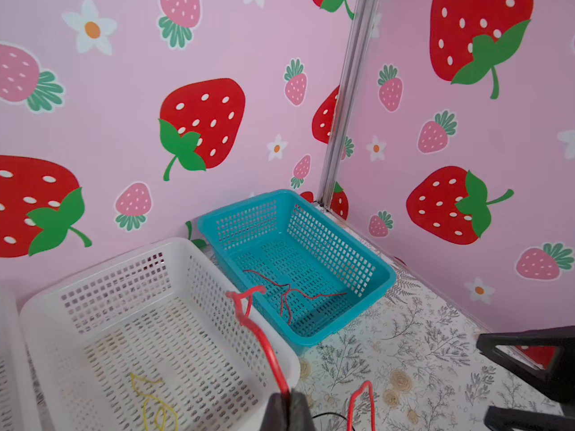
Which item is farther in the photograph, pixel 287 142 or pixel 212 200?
pixel 287 142

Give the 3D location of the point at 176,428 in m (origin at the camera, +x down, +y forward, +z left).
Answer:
(0.284, 0.408, 0.158)

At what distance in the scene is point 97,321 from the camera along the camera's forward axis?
50.4 centimetres

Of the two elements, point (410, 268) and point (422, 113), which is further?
point (410, 268)

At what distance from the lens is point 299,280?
0.661 m

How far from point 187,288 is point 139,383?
17.3cm

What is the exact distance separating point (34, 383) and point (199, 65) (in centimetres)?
50.6

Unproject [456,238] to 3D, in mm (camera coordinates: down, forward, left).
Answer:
(52, 683, -389)

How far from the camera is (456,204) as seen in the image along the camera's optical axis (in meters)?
0.664

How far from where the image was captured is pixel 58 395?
340mm

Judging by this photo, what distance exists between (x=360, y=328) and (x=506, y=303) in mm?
334

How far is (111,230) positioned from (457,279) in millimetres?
765

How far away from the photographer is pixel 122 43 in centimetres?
46.1

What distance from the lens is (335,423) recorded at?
17.56 inches

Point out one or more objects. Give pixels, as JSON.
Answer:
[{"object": "red cable", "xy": [270, 354]}]

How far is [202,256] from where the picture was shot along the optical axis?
540 mm

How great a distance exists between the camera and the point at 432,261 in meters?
0.746

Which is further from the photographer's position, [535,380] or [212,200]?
[212,200]
